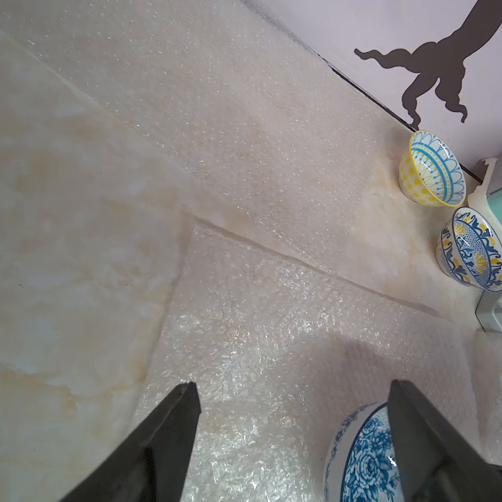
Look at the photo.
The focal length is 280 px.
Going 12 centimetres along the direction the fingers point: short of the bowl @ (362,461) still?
no
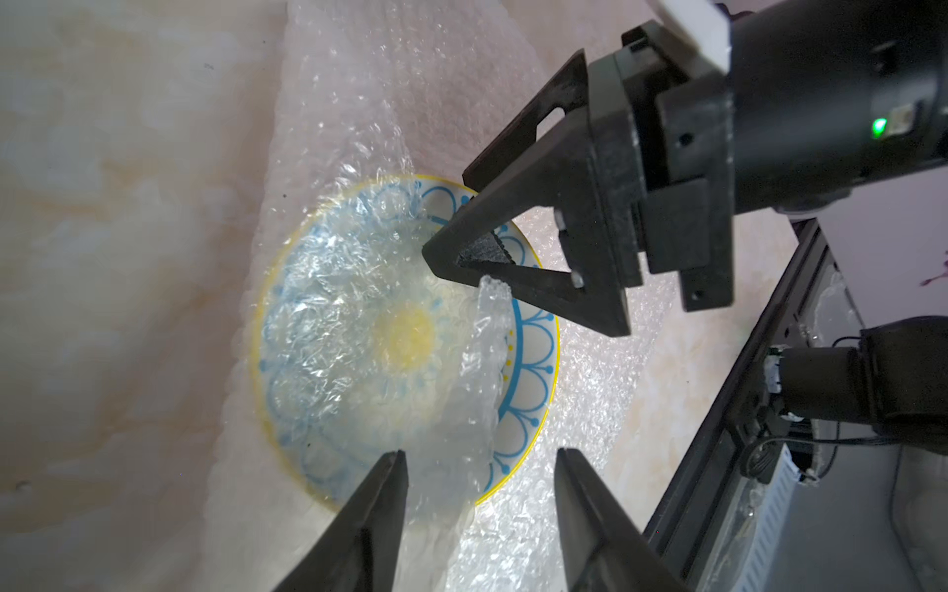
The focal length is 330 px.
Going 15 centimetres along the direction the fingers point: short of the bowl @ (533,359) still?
no
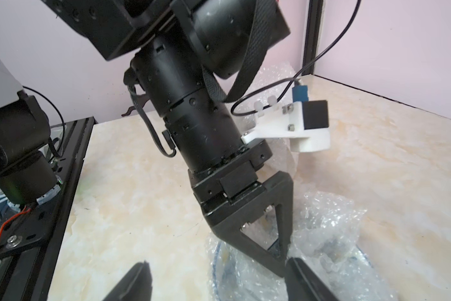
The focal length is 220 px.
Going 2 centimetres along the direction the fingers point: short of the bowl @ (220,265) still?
yes
